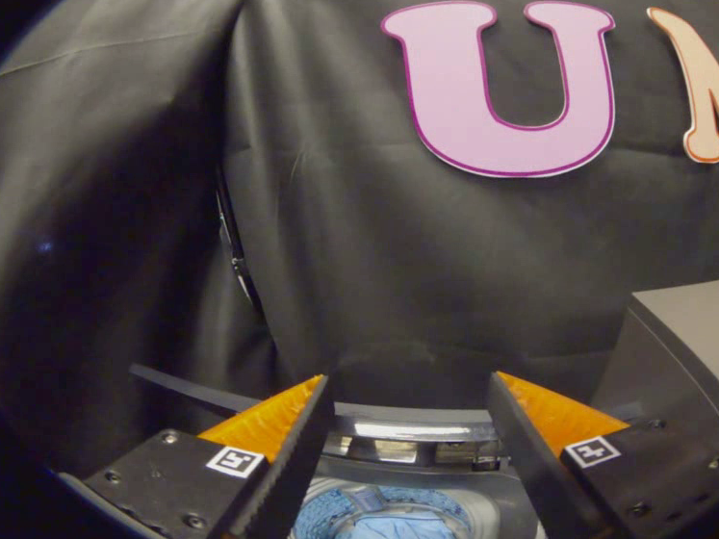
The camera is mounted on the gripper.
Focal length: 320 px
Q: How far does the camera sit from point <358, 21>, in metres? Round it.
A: 0.31 metres
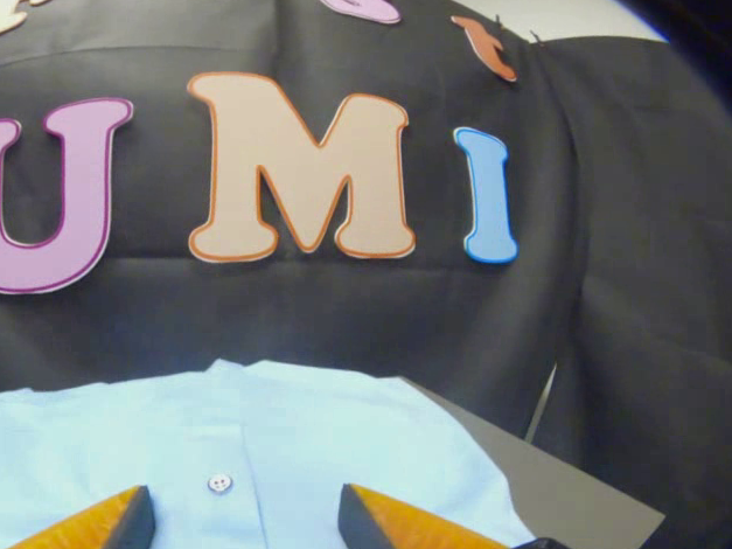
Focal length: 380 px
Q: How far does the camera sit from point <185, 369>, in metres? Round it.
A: 0.46 metres
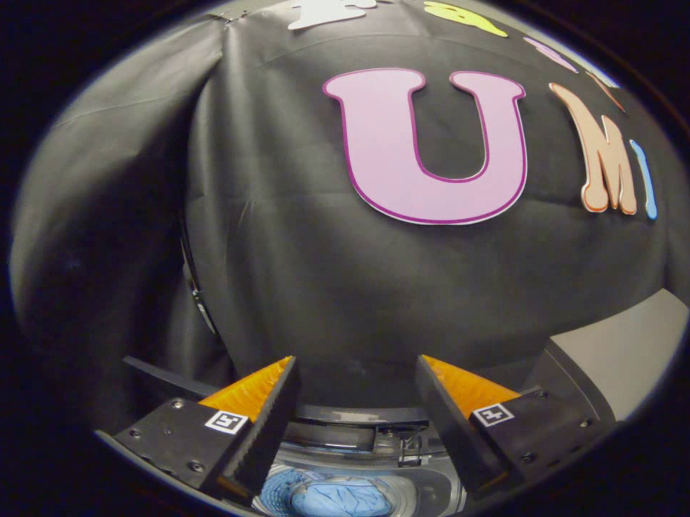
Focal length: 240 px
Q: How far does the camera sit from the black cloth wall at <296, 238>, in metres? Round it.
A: 0.30 metres
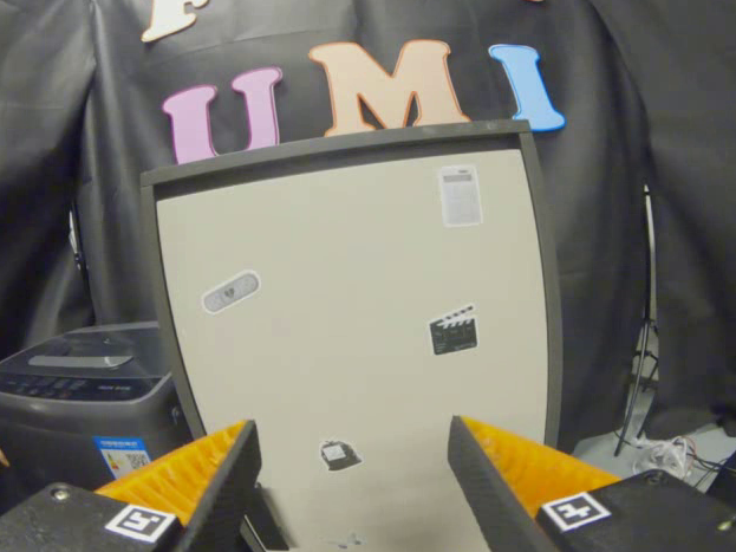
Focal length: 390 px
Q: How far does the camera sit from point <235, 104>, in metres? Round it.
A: 0.67 metres
